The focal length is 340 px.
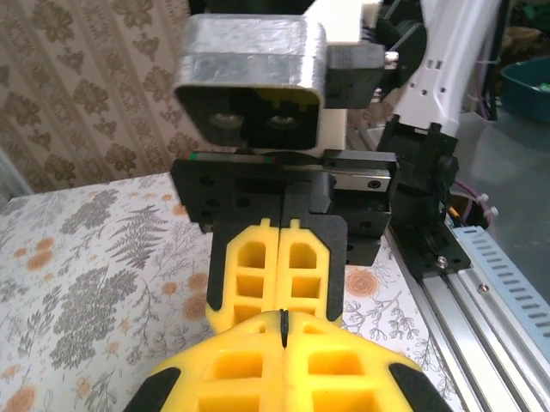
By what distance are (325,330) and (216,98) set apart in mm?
67

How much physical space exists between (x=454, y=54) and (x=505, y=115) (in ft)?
1.386

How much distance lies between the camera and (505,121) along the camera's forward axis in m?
0.647

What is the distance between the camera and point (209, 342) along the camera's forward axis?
0.073 metres

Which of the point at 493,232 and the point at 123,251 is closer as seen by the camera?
the point at 493,232

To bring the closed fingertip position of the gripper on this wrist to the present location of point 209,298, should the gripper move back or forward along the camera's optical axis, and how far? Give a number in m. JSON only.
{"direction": "forward", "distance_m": 0.029}

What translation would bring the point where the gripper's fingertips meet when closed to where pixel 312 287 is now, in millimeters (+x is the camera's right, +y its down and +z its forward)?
(11, -4, 31)

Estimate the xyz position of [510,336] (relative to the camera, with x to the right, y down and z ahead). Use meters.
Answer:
(0.231, 0.129, 0.330)

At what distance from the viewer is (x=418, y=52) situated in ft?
0.756

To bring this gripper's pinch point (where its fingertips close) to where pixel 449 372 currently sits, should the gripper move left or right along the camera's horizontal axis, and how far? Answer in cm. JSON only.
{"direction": "right", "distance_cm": 16.0}

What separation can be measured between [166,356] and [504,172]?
0.556 meters

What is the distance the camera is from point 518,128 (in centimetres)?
62.1

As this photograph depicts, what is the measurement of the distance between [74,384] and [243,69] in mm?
412

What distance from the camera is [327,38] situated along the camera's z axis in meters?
0.089

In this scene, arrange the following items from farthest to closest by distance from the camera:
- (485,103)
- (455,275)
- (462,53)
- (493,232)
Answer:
(485,103), (493,232), (455,275), (462,53)

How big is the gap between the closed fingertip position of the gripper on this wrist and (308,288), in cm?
3.4

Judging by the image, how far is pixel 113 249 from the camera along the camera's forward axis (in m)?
0.523

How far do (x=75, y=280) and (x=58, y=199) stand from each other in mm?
270

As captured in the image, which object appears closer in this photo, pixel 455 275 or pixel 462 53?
pixel 462 53

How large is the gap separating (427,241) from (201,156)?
36.2 centimetres

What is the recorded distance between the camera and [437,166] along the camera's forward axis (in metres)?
0.368

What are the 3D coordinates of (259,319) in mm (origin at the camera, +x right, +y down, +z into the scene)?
(-5, 28, 84)

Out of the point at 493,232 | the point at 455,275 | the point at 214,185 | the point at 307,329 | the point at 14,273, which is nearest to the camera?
the point at 307,329

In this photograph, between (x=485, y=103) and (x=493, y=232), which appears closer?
(x=493, y=232)

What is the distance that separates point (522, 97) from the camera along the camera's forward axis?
0.617 m

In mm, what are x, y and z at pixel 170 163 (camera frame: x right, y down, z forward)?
(-239, -96, 744)

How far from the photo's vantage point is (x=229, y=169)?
0.139 metres
